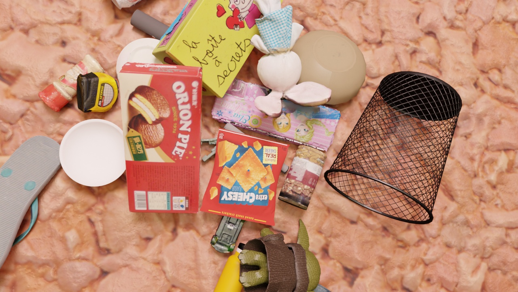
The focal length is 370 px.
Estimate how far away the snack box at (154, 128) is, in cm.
58.0
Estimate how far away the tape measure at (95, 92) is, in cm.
62.5
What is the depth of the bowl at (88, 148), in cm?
62.5
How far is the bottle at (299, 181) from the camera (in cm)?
67.0
